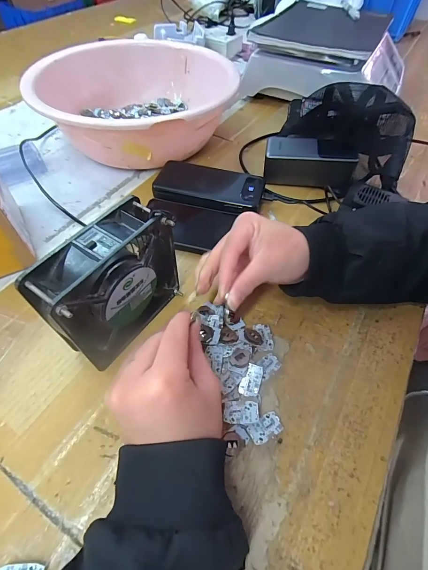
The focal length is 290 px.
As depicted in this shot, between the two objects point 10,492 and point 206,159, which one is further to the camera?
point 206,159

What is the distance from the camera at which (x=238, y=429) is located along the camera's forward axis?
248 mm

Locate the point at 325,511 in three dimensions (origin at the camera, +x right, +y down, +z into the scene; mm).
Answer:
(85, 172, 219)

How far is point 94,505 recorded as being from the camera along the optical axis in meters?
0.218

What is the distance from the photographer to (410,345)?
0.987ft

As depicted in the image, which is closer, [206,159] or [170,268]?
[170,268]

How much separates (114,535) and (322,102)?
539 mm

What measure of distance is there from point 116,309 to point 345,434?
0.737ft

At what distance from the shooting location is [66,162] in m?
0.485

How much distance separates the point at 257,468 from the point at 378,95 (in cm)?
47.3

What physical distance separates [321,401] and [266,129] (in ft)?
1.658

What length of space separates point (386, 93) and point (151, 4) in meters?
1.094

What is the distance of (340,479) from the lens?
23.2 cm

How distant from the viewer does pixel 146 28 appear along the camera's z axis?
0.928m

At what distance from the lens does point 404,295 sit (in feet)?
1.022

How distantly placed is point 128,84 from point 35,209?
0.325 metres

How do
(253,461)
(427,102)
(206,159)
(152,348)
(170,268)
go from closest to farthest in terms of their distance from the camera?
(152,348) → (253,461) → (170,268) → (206,159) → (427,102)

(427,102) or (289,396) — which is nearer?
(289,396)

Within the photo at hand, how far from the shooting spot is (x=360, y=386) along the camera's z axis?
27.7 cm

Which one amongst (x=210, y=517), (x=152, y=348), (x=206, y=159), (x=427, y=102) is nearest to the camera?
(x=210, y=517)

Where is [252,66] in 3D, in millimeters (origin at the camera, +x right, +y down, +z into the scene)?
(78, -439, 582)

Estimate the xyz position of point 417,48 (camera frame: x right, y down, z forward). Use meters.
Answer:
(0.625, -0.728, 0.890)

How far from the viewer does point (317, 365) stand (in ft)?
0.944
